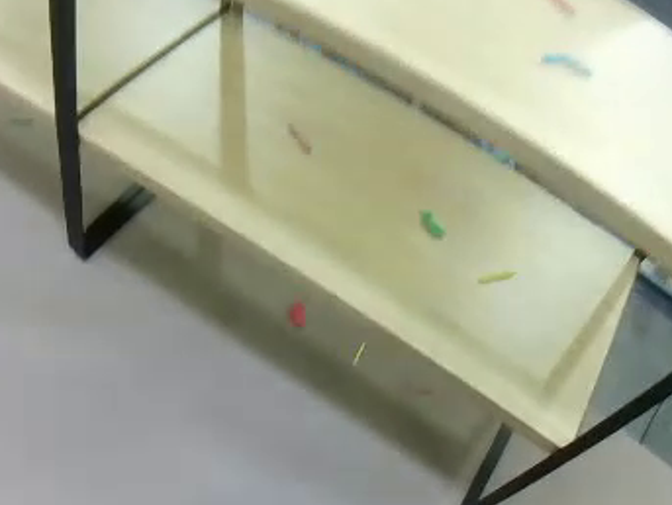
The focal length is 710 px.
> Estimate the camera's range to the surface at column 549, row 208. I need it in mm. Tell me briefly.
From the viewpoint of this photo, the surface at column 549, row 208 is 534 millimeters away.
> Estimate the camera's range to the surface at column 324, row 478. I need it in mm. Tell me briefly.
From the viewpoint of this photo, the surface at column 324, row 478 is 533 millimeters away.
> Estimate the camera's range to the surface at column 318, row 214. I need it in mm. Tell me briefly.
From the viewpoint of this photo, the surface at column 318, row 214 is 473 millimeters away.
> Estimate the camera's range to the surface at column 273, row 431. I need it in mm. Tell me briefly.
From the viewpoint of this photo, the surface at column 273, row 431 is 545 millimeters away.
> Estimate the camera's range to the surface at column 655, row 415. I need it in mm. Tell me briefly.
From the viewpoint of this photo, the surface at column 655, row 415 is 1534 millimeters away.
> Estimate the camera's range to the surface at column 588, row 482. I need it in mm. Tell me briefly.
From the viewpoint of this photo, the surface at column 588, row 482 is 584 millimeters away.
